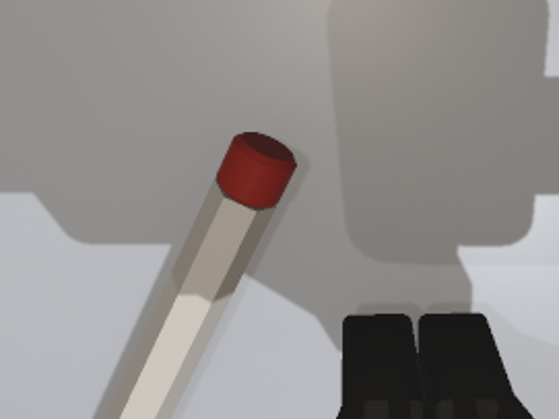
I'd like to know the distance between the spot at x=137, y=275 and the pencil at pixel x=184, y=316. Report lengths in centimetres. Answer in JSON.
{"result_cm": 1.4}
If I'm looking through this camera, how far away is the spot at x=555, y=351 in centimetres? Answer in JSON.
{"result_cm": 11.7}
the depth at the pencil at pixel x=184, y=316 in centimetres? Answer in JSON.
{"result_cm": 11.0}
